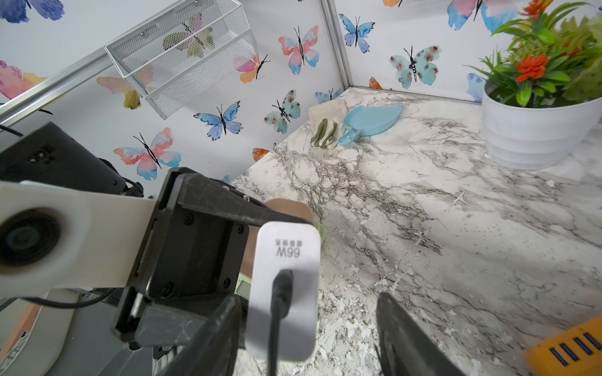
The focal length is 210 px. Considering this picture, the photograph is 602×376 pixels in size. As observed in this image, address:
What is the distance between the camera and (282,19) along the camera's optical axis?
2.047 feet

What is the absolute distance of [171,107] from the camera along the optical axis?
451 mm

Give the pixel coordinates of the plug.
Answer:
(282, 285)

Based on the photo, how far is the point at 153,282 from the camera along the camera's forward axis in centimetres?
10.7

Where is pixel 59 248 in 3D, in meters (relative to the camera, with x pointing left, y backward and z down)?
(0.085, -0.073, 0.020)

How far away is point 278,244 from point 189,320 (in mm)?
61

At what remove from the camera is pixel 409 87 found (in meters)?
0.61

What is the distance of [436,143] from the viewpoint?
43.4 centimetres

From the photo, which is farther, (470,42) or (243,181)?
(243,181)

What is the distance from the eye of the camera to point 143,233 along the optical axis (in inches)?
4.71

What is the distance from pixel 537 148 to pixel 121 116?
827 mm

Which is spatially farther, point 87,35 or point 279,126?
point 279,126

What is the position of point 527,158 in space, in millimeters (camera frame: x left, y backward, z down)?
(-326, -304, -38)

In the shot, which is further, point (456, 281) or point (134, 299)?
point (456, 281)

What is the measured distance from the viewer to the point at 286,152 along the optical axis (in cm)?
64.7

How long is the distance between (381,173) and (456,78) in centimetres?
29.7

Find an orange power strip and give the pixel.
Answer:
(566,348)

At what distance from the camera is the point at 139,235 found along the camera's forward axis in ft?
0.39

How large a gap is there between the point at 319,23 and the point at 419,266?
71.4cm
